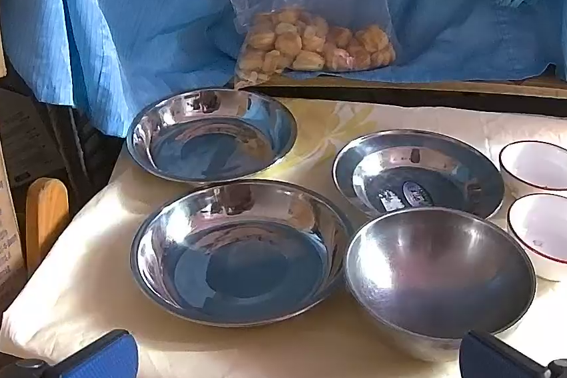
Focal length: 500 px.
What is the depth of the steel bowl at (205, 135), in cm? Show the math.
Physical size ≈ 16.8 cm
Edge pixels: (128, 146), (295, 124)
Size in the image = √((295 − 128)² + (146 − 124)²) = 168 px
Depth = focal length × physical size / size in the image = 500 × 16.8 / 168 = 50.0 cm
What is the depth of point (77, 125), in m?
0.444
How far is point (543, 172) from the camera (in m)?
0.456
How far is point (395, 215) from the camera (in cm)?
34.3
